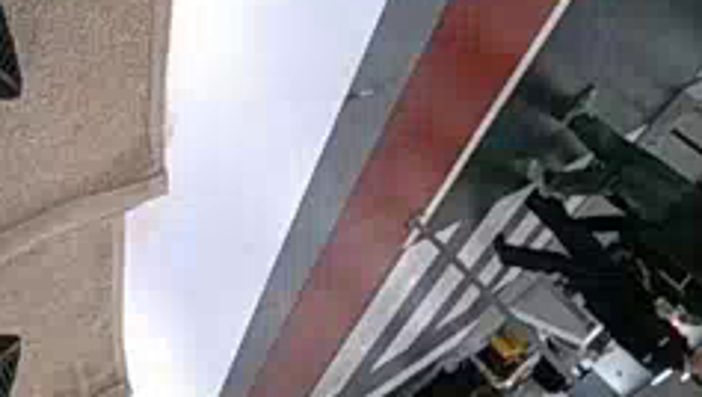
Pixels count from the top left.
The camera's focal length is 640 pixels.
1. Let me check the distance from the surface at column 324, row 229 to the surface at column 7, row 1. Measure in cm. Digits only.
265.7
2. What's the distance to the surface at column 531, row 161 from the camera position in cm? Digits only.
441.0
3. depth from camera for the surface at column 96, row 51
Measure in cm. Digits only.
26.8
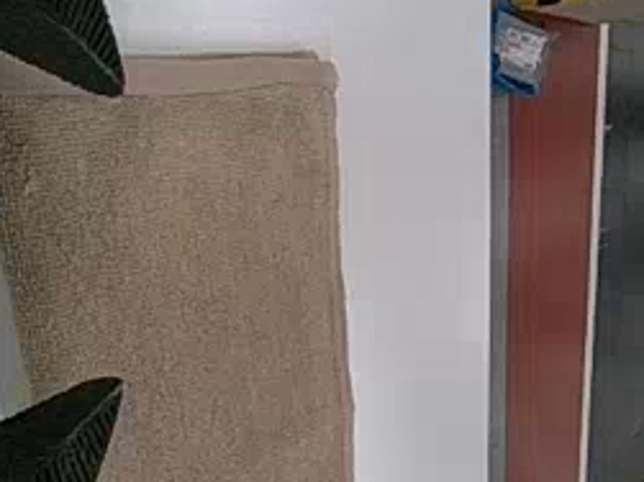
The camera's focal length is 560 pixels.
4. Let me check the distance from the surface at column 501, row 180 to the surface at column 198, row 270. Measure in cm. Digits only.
205.7
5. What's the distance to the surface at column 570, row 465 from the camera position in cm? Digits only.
299.0
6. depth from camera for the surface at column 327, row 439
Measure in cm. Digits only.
32.6
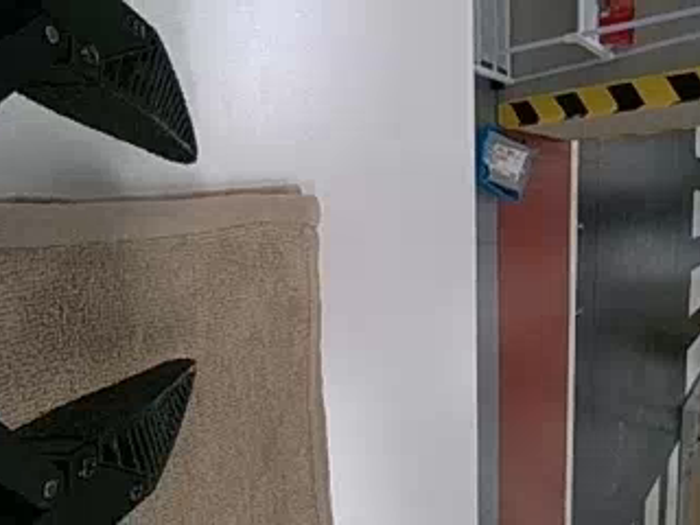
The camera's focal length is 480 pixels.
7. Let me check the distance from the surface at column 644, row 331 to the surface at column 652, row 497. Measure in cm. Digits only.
182.0
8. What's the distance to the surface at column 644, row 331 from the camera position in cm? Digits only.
396.0
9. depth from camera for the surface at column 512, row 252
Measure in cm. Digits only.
226.8
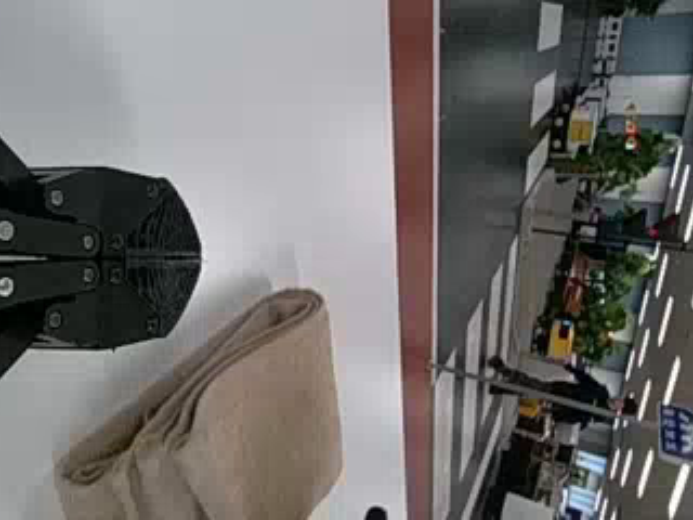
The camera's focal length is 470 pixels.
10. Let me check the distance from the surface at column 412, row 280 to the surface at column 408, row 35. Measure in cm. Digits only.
151.1
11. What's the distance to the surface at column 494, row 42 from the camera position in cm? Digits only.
391.4
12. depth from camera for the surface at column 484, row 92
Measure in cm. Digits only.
388.8
